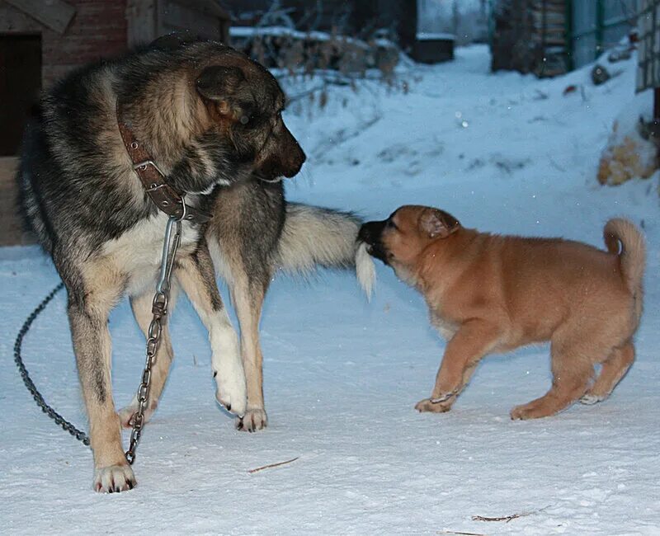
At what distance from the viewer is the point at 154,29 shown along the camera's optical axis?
8289mm

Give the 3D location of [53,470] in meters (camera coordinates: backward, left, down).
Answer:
(-3.44, 1.02, 0.74)

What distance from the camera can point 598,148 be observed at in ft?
39.8

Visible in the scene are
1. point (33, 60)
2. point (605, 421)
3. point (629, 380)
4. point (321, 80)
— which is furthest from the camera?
point (321, 80)

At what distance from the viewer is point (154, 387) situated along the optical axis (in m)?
4.16

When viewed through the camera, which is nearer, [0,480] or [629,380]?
[0,480]

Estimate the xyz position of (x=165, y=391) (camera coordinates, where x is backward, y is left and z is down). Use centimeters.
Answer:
(-466, 82, 62)

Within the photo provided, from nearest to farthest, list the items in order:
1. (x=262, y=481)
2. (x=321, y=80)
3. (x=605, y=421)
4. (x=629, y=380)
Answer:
1. (x=262, y=481)
2. (x=605, y=421)
3. (x=629, y=380)
4. (x=321, y=80)

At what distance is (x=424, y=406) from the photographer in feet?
13.4

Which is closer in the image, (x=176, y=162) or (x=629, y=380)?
(x=176, y=162)

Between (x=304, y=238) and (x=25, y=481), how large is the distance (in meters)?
1.95

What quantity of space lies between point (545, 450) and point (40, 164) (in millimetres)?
2165

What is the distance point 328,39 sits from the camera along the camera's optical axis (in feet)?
56.8

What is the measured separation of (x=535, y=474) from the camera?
10.2ft

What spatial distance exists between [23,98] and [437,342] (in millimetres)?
6968

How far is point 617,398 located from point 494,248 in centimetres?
87

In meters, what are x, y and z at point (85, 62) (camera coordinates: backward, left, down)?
(-8.45, 2.21, -1.86)

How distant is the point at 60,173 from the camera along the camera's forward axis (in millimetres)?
3463

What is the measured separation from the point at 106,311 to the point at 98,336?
0.33ft

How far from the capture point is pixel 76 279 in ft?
11.2

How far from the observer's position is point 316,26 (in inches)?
754

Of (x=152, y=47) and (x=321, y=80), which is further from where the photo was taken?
(x=321, y=80)

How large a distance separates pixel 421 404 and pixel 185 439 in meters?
1.04
